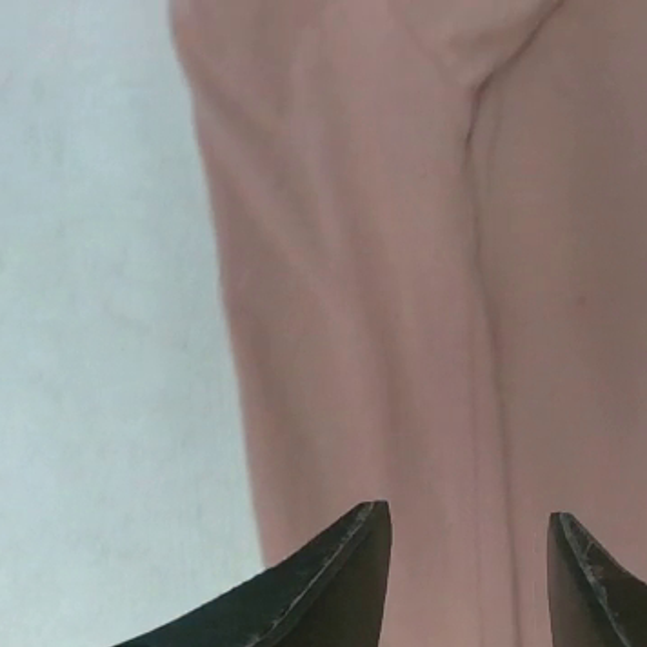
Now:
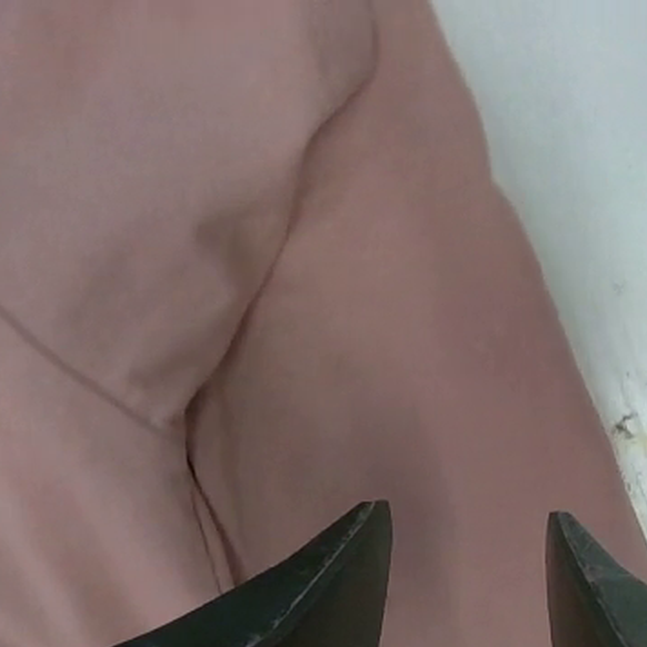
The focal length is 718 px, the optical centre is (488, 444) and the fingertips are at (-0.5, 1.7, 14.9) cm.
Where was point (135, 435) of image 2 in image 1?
[440, 90]
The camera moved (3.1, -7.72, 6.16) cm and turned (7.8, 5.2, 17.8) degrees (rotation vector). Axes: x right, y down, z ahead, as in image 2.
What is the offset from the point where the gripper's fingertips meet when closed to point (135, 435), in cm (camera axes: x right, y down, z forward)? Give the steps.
In image 1: (440, 90)
Lens distortion: small
Without the rotation = (440, 90) rotated by (-7.8, -5.2, -17.8) degrees = (291, 238)
Disparity in y = 238 - 435 = -197 px
Pixels from centre = 238 - 444 = -206 px
Depth = (focal length × move down - pixels from centre × move ahead) / disparity = (718 × (-7.72) - (-206) × 6.16) / (-197) = (-5542.96 - (-1268.96)) / (-197) = -4274 / (-197) = 21.7 cm
Right of the camera = (x - centre x) × depth / focal length = (135 - 488) × 21.7 / 718 = -10.7 cm
Down from the camera = (y - centre y) × depth / focal length = (435 - 444) × 21.7 / 718 = -0.3 cm
Offset = (right, down, depth) - fingertips = (-10.7, -0.3, 21.7) - (-0.5, 1.7, 14.9) = (-10.2, -2.0, 6.8) cm
Between the fingers? no
